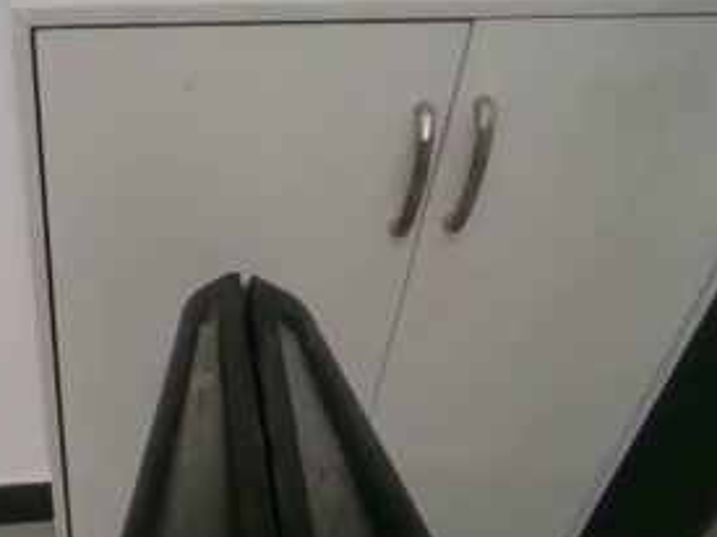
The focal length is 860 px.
- greater camera distance (the point at (402, 82), the white cabinet located at (439, 254)): white cabinet located at (439, 254)
- estimated depth of the point at (486, 301) (millimeters): 633
- the white cabinet located at (439, 254)–the point at (499, 217) distance (millimeters): 44
- depth separation the point at (233, 235) to the point at (522, 282) (millimeters): 116
